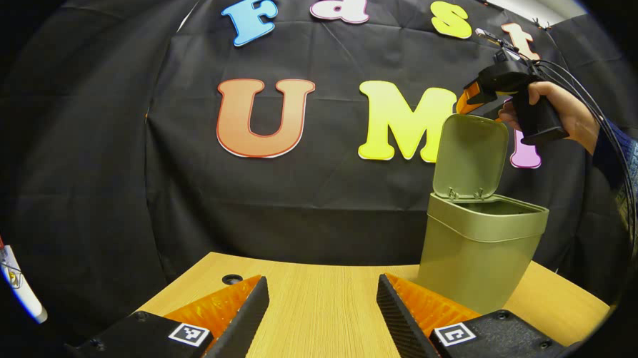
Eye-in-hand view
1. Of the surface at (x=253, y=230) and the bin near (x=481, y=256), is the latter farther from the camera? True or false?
false
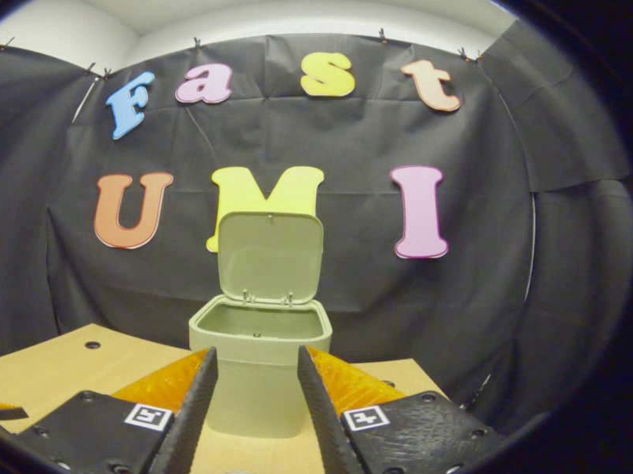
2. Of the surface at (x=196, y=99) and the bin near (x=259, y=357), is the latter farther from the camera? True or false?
false
